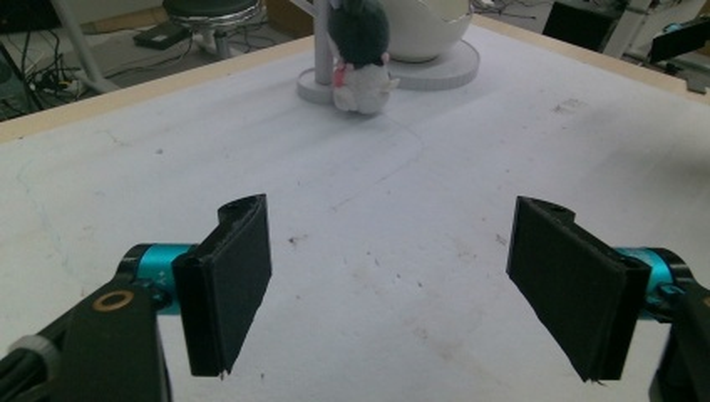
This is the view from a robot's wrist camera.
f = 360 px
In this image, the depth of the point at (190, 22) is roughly 111 centimetres.
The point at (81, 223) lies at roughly 25 centimetres from the camera.
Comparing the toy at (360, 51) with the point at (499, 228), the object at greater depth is the toy at (360, 51).
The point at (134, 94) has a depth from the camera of 41 centimetres.
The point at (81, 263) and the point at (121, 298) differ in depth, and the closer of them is the point at (121, 298).
